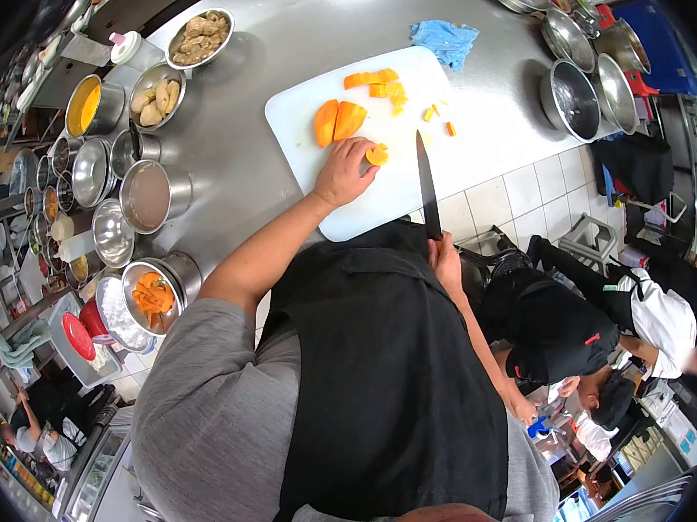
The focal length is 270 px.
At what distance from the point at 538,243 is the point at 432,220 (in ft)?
4.089

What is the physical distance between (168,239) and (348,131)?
484 millimetres

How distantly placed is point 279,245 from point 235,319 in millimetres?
169

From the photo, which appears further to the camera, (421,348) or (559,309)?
(559,309)

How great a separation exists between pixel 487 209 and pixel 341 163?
1177 millimetres

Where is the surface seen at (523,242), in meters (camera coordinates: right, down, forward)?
(1.048, -0.116, 1.346)

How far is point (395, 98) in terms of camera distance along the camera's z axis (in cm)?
46.8

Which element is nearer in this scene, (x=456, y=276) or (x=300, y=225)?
(x=300, y=225)

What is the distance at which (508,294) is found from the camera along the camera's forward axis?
35.43 inches

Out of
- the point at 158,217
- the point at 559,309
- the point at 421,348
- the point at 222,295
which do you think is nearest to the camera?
the point at 421,348

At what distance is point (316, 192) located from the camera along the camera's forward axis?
1.540ft

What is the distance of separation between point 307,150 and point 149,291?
442 mm

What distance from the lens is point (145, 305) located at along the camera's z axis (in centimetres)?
44.7

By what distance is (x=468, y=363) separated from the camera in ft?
0.961

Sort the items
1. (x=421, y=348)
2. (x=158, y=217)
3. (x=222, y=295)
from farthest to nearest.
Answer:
(x=158, y=217), (x=222, y=295), (x=421, y=348)

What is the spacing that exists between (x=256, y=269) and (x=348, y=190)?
0.215 m

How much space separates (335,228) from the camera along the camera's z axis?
0.545m

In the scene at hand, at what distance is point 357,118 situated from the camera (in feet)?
1.462

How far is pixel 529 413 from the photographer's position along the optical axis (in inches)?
28.42

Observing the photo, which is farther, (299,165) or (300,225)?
(299,165)

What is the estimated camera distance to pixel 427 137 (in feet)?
1.630

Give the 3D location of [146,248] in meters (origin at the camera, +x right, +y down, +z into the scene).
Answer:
(-0.509, -0.036, 0.532)

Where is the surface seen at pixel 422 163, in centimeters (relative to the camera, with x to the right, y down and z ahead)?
(14.3, -18.9, 47.7)
